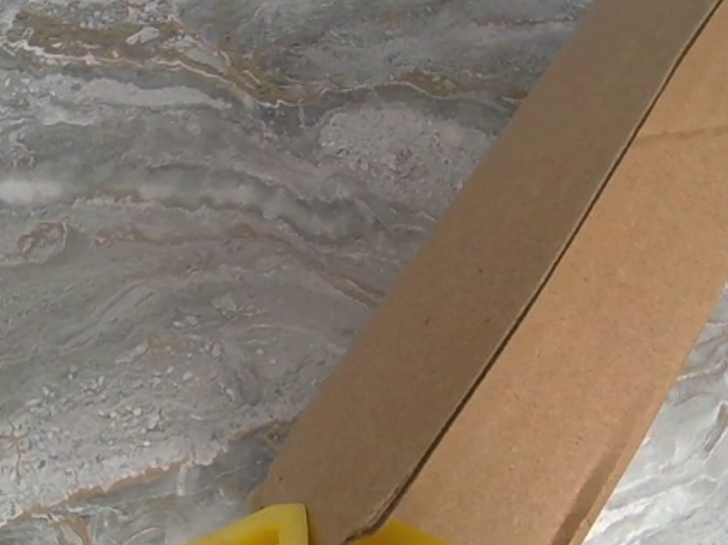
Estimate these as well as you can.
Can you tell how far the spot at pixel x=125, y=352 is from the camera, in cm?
27.2 centimetres
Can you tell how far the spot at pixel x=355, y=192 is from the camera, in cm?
31.4 centimetres
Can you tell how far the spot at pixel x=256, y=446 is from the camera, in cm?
26.8 centimetres
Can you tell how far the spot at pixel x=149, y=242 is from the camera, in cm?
29.0 centimetres
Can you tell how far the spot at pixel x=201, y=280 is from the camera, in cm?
28.8 centimetres
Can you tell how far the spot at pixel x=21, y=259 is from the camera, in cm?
27.8 centimetres
